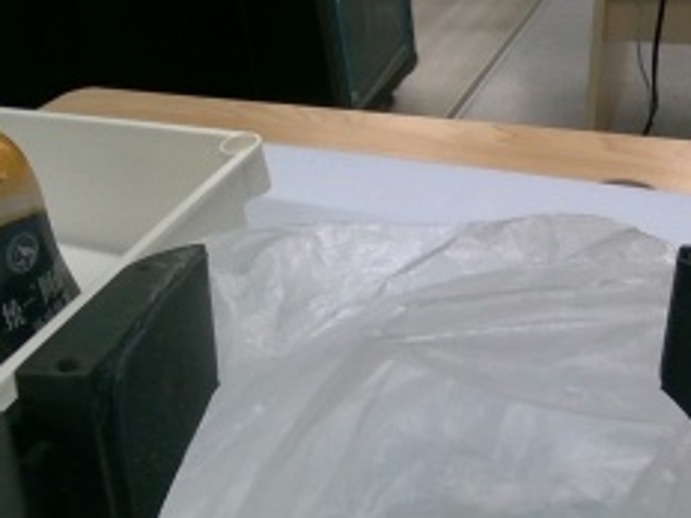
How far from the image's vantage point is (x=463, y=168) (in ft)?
1.328

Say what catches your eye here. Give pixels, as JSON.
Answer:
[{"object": "bag", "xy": [430, 400]}]

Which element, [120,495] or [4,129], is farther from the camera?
[4,129]

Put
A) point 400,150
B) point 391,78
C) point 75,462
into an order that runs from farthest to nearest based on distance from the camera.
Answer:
1. point 391,78
2. point 400,150
3. point 75,462

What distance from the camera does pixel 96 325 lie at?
0.080m

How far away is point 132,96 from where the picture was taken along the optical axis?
24.50 inches

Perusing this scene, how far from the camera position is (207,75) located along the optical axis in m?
1.455

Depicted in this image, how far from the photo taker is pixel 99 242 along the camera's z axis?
392mm

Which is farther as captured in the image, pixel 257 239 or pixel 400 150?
pixel 400 150

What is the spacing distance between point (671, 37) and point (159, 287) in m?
1.472

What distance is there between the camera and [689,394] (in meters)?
0.094

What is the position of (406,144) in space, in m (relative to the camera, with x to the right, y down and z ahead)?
(0.046, -0.085, 0.477)

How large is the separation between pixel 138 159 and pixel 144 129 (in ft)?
0.064

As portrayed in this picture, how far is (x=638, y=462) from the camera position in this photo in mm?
217

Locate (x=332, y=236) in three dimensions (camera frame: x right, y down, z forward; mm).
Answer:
(-5, -8, 245)

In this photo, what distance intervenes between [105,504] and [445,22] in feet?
9.026

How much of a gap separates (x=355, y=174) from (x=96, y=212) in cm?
15.5

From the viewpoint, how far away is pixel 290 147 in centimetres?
46.4
